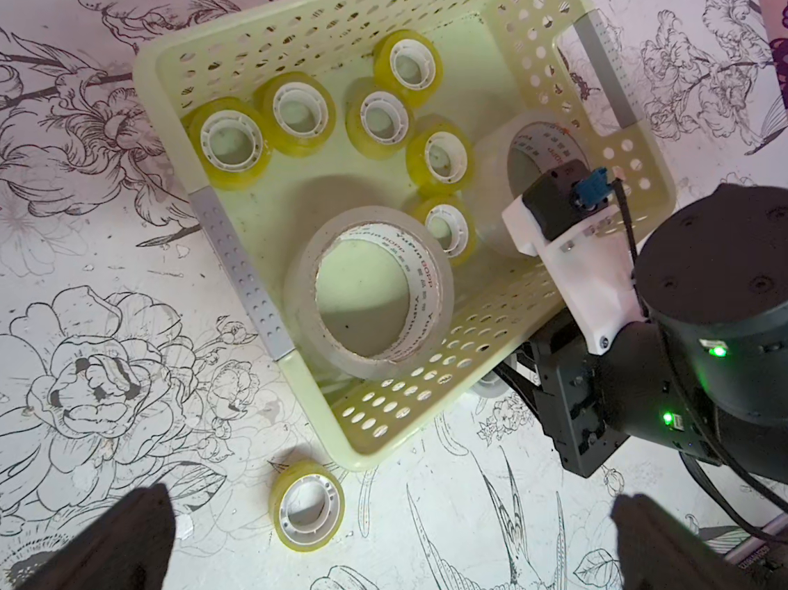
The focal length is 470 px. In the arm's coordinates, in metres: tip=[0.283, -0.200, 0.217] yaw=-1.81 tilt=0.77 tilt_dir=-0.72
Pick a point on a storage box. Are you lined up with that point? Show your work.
Storage box: pixel (325, 9)
Spot straight below the gripper: (248, 409)
Gap right in the picture ≈ 0.017 m
Gap up in the picture ≈ 0.201 m
Picture right, in the arm's axes = (cos(yaw), sin(yaw)) = (cos(-1.81), sin(-1.81)) = (-0.237, -0.972)
Picture up, in the arm's axes = (-sin(yaw), cos(yaw)) = (0.972, -0.237)
Move = gap right × picture right + gap up × picture up = 0.017 × (-0.237, -0.972) + 0.201 × (0.972, -0.237) = (0.191, -0.064) m
Target = tip + move = (0.283, -0.200) + (0.191, -0.064) = (0.474, -0.264) m
Distance to move = √(0.191² + (-0.064)²) = 0.201 m
Lined up (within 0.02 m)? 0.201 ≥ 0.02, so no
